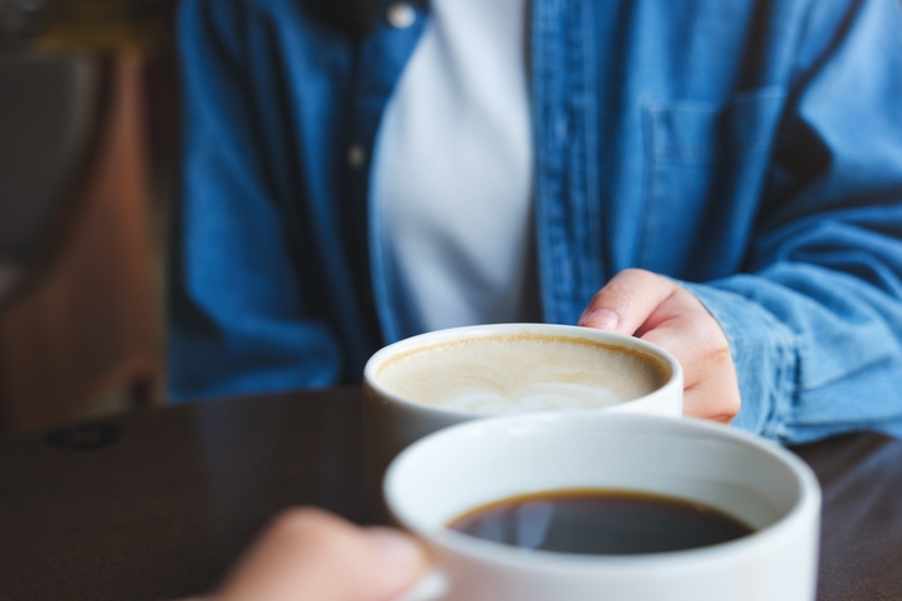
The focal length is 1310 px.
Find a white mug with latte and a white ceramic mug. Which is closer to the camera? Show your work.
White mug with latte: at (508, 379), depth: about 38.9 cm
White ceramic mug: at (607, 591), depth: about 26.6 cm
Comparison: 26.6 < 38.9
Answer: white ceramic mug
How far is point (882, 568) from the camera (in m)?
0.407
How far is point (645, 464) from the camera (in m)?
0.326
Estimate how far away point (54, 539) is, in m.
0.439
